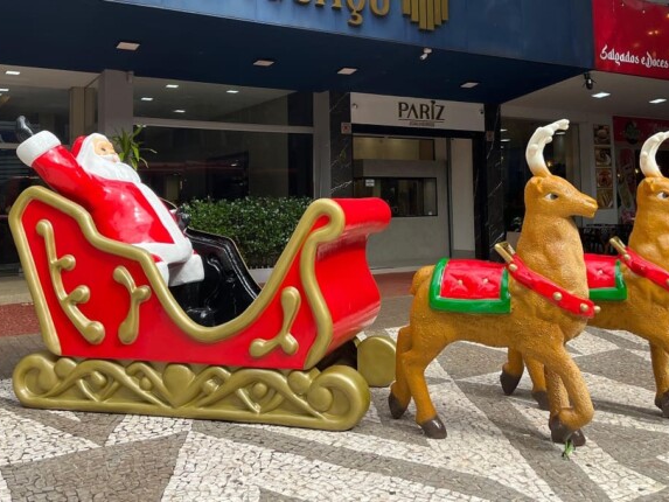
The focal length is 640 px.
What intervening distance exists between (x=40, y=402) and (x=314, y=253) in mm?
1894

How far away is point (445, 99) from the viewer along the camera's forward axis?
12.7 metres

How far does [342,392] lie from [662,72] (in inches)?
407

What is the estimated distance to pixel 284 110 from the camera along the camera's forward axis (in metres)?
12.0

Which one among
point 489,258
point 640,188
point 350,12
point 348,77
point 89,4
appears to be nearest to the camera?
point 640,188

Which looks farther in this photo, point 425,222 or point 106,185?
point 425,222

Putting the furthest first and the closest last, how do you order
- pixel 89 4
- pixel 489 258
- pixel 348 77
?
1. pixel 489 258
2. pixel 348 77
3. pixel 89 4

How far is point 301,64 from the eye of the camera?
982 cm

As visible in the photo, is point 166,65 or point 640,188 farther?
point 166,65

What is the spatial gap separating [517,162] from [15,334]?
36.9 feet

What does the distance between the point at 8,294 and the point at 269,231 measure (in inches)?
155

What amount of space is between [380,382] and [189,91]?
8.80 meters

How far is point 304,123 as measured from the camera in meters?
12.0

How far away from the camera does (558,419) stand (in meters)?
2.98

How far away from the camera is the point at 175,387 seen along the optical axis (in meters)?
3.49

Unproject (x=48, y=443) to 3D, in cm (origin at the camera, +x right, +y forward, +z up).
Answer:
(-140, 321, -94)

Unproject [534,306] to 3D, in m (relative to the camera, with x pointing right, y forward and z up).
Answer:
(0.91, 2.87, -0.25)

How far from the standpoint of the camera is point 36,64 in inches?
380

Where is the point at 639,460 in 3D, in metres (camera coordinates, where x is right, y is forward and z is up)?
(1.38, 2.83, -0.95)

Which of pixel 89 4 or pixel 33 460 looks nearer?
pixel 33 460

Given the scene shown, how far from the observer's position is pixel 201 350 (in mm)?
3406

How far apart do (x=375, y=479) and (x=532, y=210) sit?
141 centimetres

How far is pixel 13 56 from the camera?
9.20 meters
